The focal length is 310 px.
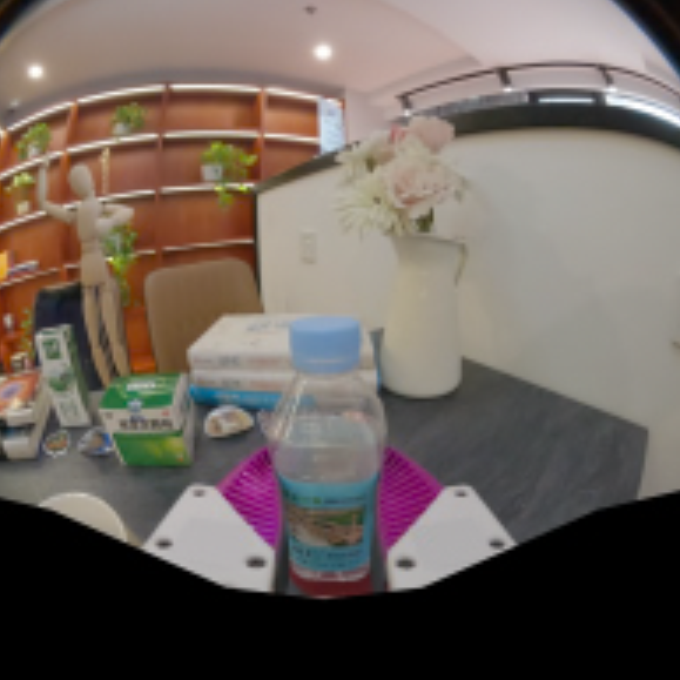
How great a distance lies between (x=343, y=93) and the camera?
209.7cm

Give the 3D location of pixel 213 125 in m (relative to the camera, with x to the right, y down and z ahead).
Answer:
(-0.979, -1.663, 1.809)

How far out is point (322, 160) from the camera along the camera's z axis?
72.0 centimetres

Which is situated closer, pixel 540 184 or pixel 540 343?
pixel 540 184

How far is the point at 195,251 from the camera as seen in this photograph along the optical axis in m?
2.07

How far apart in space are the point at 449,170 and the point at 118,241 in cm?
210.4

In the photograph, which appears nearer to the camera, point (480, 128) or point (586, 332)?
point (586, 332)

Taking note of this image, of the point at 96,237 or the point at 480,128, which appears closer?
the point at 96,237

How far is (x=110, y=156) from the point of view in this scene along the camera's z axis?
1.43 meters

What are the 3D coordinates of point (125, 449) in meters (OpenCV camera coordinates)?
(-0.211, 0.114, 0.236)

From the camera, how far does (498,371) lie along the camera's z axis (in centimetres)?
46.1

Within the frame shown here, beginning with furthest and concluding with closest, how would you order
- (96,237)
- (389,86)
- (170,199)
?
(389,86) → (170,199) → (96,237)

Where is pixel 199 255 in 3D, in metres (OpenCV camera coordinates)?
(-1.064, -0.629, 2.094)

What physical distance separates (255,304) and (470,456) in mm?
878

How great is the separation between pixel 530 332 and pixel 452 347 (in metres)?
0.15

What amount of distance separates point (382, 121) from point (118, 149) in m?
2.35

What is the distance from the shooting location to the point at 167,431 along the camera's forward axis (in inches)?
9.63

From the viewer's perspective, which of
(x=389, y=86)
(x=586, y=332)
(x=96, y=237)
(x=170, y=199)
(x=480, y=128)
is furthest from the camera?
(x=389, y=86)

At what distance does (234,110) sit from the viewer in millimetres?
1855

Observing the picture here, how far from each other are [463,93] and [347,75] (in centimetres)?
99.1

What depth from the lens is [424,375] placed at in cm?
38.1

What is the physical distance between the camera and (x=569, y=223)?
1.020 ft

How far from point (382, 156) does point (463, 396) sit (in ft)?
1.14
